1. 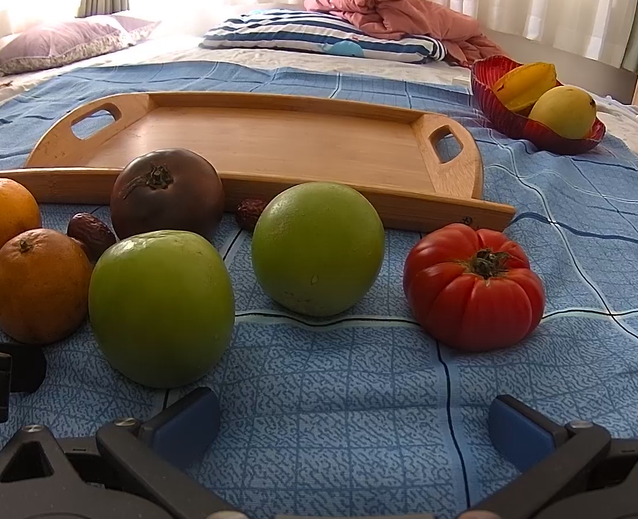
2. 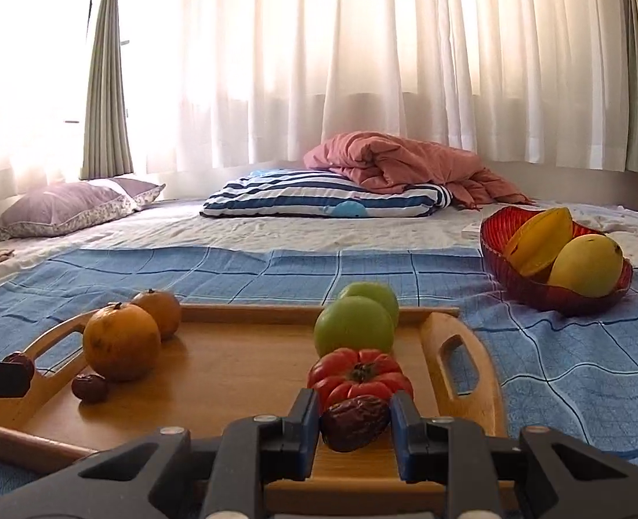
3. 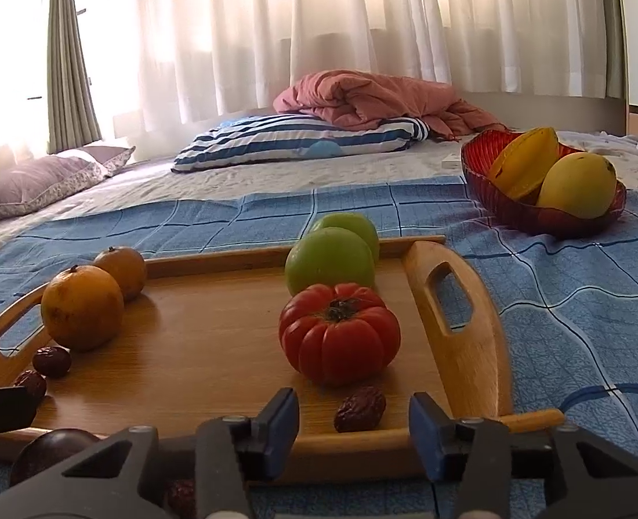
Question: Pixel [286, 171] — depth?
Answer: About 994 mm.

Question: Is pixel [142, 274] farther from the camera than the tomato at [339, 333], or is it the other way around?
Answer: Pixel [142, 274].

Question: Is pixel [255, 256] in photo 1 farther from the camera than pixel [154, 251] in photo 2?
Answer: No.

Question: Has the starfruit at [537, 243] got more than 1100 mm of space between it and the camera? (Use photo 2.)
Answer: No.

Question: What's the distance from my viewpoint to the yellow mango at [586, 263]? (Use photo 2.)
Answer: About 427 mm.

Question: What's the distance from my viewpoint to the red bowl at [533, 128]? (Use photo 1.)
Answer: About 500 mm.

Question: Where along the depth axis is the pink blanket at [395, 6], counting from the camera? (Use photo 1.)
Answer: About 1080 mm.

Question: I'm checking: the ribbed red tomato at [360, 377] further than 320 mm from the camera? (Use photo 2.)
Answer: No.

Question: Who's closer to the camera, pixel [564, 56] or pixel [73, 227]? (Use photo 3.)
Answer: Pixel [73, 227].

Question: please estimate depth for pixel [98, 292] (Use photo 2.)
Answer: About 520 mm.

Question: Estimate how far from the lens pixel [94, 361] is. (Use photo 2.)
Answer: About 300 mm.

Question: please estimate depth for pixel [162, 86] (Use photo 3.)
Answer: About 1630 mm.

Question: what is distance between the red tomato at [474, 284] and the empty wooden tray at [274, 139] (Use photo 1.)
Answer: About 274 mm.

